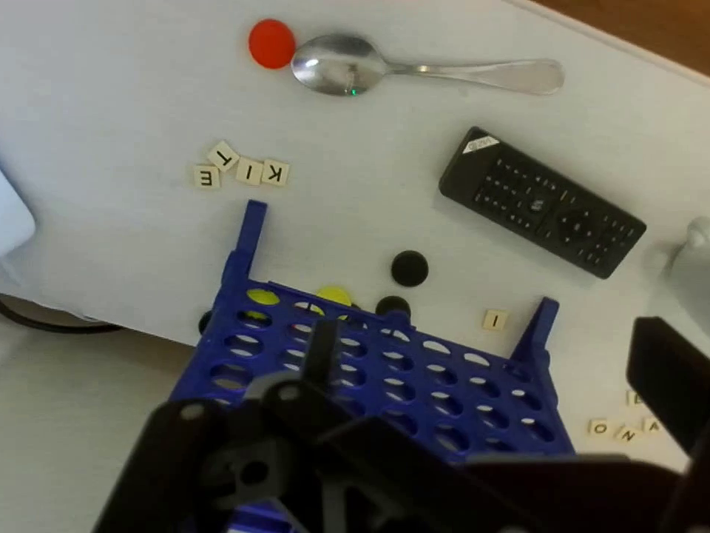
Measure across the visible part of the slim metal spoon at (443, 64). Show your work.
Physical size ≈ 19.3 cm
Edge pixels: (290, 64), (560, 64)
Size in the image = 560 − 290 = 270 px
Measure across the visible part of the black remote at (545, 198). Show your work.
Physical size ≈ 5.5 cm
Edge pixels: (523, 238), (560, 173)
Size in the image = √((560 − 523)² + (238 − 173)²) = 75 px
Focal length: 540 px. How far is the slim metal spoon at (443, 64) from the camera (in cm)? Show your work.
Distance = focal length × physical size ÷ size in the image = 540 × 19.3 ÷ 270 = 38.6 cm
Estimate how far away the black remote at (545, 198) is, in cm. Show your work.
Distance = focal length × physical size ÷ size in the image = 540 × 5.5 ÷ 75 = 39.6 cm
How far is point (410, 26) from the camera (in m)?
0.381
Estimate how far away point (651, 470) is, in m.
0.094
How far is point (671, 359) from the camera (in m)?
0.138
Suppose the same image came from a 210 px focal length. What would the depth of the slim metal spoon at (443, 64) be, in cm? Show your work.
Distance = focal length × physical size ÷ size in the image = 210 × 19.3 ÷ 270 = 15.0 cm
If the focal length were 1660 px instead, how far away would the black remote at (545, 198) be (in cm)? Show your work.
Distance = focal length × physical size ÷ size in the image = 1660 × 5.5 ÷ 75 = 121.7 cm
